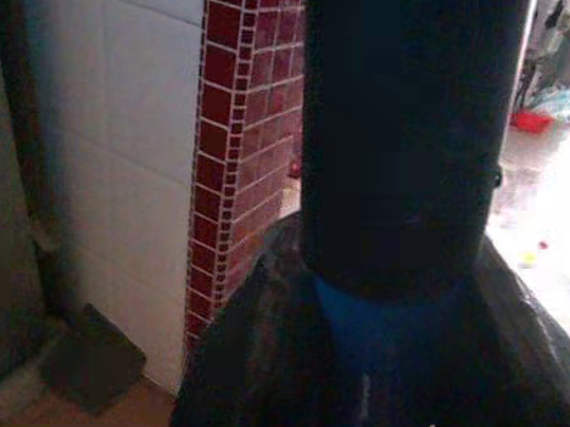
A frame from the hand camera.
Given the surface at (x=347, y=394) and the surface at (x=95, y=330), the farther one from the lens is the surface at (x=95, y=330).
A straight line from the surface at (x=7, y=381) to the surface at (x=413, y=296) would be 41.2 inches long.
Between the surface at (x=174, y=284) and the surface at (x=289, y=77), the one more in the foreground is the surface at (x=289, y=77).
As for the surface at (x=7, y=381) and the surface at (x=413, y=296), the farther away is the surface at (x=7, y=381).
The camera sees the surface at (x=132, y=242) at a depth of 34.2 inches.
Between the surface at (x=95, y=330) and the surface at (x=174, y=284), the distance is 10.8 inches.
